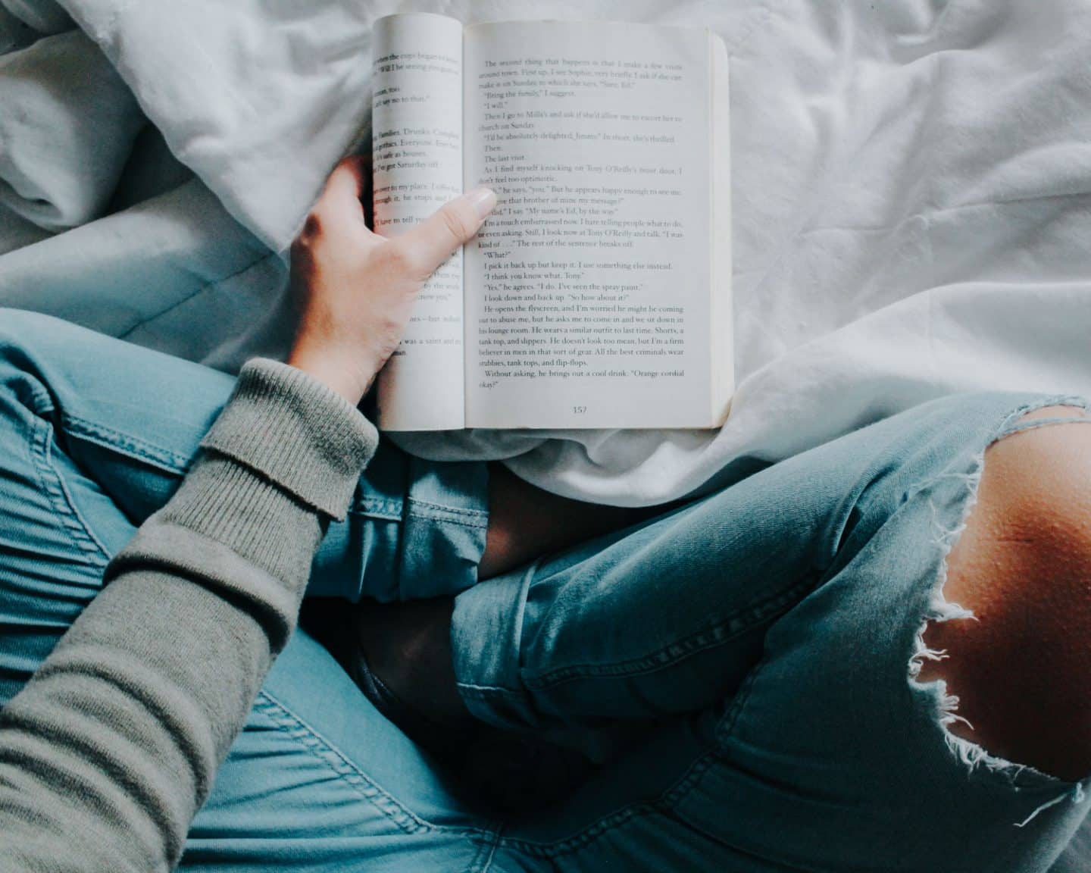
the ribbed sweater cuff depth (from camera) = 64.2 cm
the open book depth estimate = 70.3 cm
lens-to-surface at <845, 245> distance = 72.8 cm
